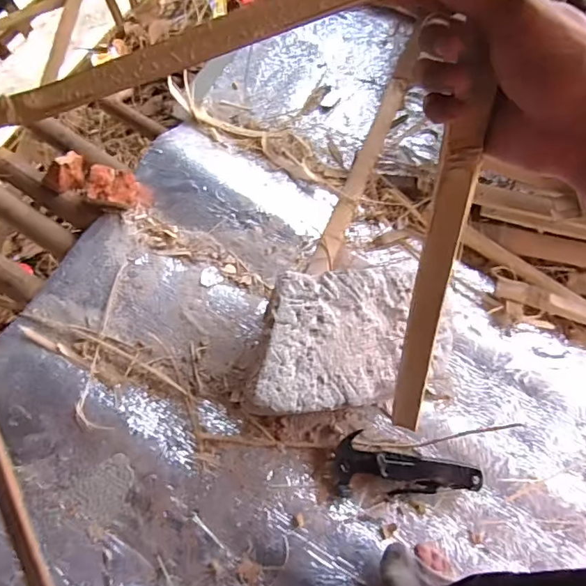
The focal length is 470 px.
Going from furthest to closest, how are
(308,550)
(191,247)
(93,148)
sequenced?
(93,148) → (191,247) → (308,550)

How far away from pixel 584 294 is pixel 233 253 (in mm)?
463

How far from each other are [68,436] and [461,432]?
455mm

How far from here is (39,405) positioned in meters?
0.547

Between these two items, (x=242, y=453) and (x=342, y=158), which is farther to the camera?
(x=342, y=158)

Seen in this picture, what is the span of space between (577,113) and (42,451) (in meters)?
0.588

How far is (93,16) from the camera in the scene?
7.617 feet

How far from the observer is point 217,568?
0.508m

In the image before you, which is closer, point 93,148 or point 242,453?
point 242,453

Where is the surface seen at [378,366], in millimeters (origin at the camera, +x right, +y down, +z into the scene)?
(87, 75, 496)

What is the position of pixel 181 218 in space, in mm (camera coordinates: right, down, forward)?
(-155, -104, 646)

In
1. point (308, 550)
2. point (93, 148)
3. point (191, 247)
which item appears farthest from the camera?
point (93, 148)

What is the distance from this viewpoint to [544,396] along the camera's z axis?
575mm

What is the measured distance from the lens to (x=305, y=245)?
634 millimetres

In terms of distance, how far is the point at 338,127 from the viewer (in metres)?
0.721

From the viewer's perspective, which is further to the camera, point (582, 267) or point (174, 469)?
point (582, 267)

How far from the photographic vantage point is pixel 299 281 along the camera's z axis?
506 millimetres

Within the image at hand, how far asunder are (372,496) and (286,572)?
121 mm

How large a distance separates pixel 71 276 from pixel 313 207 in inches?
13.36

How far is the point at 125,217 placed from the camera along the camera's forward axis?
0.641 meters

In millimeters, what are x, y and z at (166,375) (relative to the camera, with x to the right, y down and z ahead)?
(-155, 100, 571)

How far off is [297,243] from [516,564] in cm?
43.5

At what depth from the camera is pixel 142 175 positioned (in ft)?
2.179
